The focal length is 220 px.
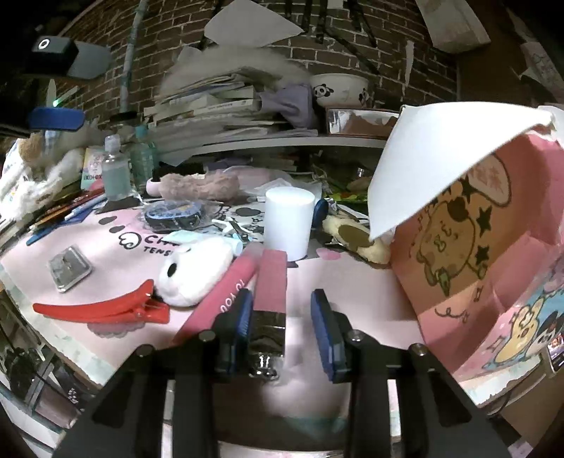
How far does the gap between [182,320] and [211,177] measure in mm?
188

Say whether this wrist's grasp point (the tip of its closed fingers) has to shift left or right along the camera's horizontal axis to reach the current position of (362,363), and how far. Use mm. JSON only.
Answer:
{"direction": "right", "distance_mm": 27}

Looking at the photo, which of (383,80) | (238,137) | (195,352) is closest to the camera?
(195,352)

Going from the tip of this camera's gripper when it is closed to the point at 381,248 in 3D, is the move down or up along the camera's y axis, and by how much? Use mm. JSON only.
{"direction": "up", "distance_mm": 28}

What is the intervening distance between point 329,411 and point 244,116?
41.0cm

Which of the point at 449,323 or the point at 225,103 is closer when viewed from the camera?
the point at 449,323

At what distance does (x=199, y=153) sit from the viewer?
0.30 metres

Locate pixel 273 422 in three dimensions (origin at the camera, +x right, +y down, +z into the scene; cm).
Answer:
(-0.4, 8.1, 6.9)

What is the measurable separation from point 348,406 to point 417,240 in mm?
126

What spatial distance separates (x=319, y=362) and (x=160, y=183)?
10.21 inches

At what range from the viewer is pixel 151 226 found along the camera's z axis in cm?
19.1

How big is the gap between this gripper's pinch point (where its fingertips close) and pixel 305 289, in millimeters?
24

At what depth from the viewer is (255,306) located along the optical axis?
109mm

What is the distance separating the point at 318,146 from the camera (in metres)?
0.36

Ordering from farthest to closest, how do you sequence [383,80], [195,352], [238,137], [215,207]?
[383,80] > [238,137] > [215,207] > [195,352]

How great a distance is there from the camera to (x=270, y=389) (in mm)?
84

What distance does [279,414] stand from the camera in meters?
0.07

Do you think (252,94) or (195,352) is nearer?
(195,352)

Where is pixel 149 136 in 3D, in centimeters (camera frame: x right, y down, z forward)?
(-22.0, -17.0, 28.1)

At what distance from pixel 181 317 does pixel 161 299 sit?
0.02 metres

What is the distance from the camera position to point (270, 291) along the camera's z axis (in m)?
0.12

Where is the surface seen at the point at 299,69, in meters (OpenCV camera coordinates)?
(0.041, -0.396, 0.392)

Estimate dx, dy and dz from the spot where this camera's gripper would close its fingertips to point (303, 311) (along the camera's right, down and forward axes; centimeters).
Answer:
(1.3, 1.0, 0.1)

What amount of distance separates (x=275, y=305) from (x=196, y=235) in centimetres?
10.7

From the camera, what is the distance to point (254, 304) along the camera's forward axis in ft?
0.36

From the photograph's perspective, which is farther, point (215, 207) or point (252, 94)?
point (252, 94)

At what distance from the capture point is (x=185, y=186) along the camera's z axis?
0.795ft
